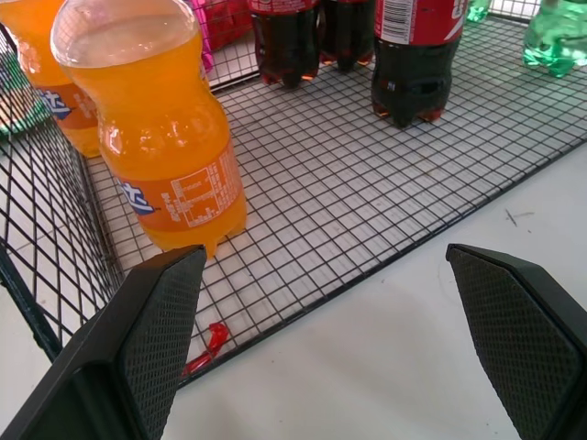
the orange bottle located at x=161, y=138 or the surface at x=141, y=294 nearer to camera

surface at x=141, y=294

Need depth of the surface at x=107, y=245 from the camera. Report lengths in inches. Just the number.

9

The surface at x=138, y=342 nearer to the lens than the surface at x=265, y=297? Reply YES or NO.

YES

